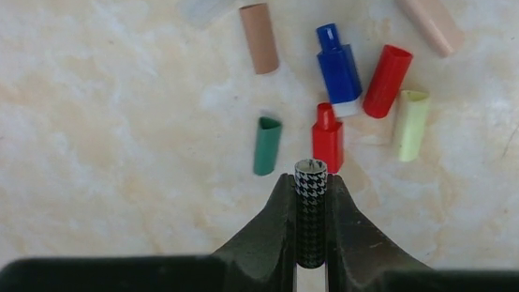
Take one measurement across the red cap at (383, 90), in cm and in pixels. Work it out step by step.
Real size ≈ 3.1 cm
Endpoints: (374, 117), (399, 49)
Size in the image = √((399 - 374)² + (117 - 49)²) = 72 px
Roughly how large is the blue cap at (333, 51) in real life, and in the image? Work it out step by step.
Real size ≈ 3.4 cm
Endpoints: (326, 25), (348, 102)
Size in the image = √((348 - 326)² + (102 - 25)²) = 80 px
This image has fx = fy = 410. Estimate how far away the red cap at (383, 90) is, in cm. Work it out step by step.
Distance from the camera = focal length · real size / size in the image = 410 · 3.1 / 72 = 17.7 cm
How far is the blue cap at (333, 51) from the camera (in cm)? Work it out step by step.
Distance from the camera = focal length · real size / size in the image = 410 · 3.4 / 80 = 17.4 cm
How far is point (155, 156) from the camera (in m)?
0.254
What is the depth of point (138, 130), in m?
0.249
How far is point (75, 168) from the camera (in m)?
0.289
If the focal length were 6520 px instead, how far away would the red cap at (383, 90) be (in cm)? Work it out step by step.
Distance from the camera = focal length · real size / size in the image = 6520 · 3.1 / 72 = 280.7 cm
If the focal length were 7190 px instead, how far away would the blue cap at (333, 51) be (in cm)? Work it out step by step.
Distance from the camera = focal length · real size / size in the image = 7190 · 3.4 / 80 = 305.6 cm
